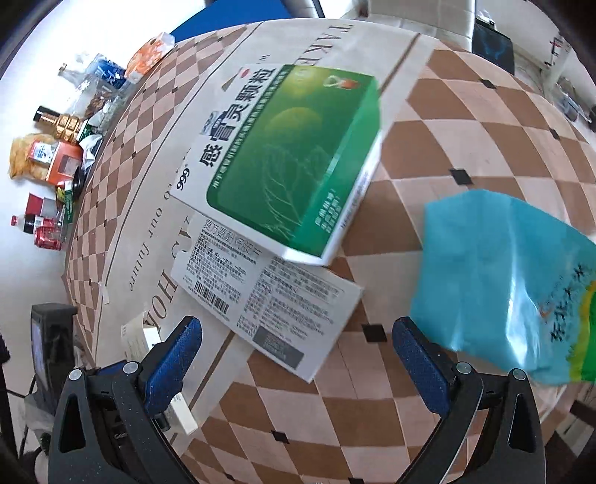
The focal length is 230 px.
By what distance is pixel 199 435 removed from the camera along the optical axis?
0.620 feet

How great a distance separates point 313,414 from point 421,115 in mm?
246

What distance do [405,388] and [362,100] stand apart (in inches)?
6.68

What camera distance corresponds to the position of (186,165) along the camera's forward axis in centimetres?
10.4

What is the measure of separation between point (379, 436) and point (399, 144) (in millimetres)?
218

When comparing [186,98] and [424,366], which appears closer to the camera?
[424,366]

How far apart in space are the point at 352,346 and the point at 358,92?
145 mm

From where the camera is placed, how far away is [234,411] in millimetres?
173

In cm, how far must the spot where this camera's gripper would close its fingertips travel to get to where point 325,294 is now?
3.0

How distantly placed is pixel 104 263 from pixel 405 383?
0.41 m

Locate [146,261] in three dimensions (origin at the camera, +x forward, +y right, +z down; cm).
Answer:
(22.5, -17.2, 0.6)

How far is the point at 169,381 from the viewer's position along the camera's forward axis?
0.07 m

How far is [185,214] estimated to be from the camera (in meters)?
0.20

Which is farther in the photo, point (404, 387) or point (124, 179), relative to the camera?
point (124, 179)

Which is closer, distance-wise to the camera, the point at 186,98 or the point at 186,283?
the point at 186,283

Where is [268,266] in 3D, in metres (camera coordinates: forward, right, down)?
(0.167, -0.021, 0.008)

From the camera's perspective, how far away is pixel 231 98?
9.8 cm

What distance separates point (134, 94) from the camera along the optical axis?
327 mm

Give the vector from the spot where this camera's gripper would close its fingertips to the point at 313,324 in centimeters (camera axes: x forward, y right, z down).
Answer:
(2.3, 1.0, 1.0)

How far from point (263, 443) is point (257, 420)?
31 millimetres

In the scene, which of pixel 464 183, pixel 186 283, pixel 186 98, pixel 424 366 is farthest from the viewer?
pixel 186 98

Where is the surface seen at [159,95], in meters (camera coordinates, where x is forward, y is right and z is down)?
(0.267, -0.232, -0.270)

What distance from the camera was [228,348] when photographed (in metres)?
0.18

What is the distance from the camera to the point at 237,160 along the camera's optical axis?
92 millimetres

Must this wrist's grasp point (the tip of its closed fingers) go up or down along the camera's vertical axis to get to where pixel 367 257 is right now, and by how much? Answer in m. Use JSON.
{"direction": "up", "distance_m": 0.036}

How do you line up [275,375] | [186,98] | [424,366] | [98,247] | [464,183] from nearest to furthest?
[424,366], [464,183], [275,375], [186,98], [98,247]

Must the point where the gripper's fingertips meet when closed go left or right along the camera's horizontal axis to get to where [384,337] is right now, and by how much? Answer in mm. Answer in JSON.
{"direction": "right", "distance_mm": 56}
